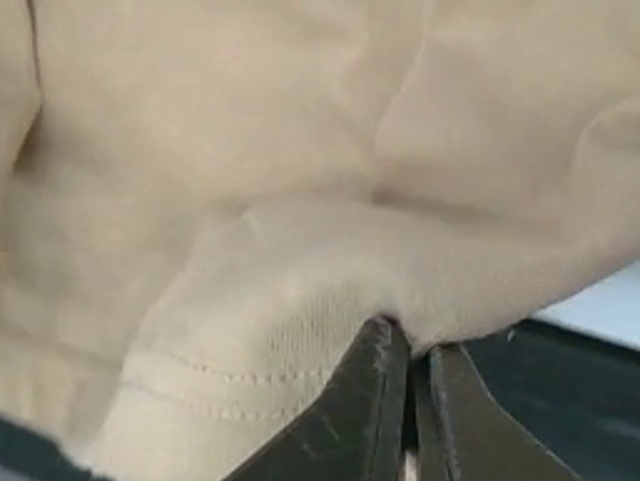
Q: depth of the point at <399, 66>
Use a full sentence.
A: The camera sees the point at <399, 66> at a depth of 21.6 centimeters.
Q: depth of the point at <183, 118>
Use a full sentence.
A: The camera sees the point at <183, 118> at a depth of 24.5 centimeters.
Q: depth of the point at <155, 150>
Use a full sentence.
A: The camera sees the point at <155, 150> at a depth of 25.2 centimeters.
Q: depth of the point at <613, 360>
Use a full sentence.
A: The camera sees the point at <613, 360> at a depth of 22.5 centimeters.
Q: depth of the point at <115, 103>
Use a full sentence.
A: The camera sees the point at <115, 103> at a depth of 25.2 centimeters.
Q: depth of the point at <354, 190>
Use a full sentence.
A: The camera sees the point at <354, 190> at a depth of 23.0 centimeters.
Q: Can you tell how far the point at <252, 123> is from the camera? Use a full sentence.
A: From the viewpoint of this photo, the point at <252, 123> is 23.6 centimeters away.
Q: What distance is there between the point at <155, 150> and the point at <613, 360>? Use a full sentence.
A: The point at <155, 150> and the point at <613, 360> are 12.4 centimeters apart.
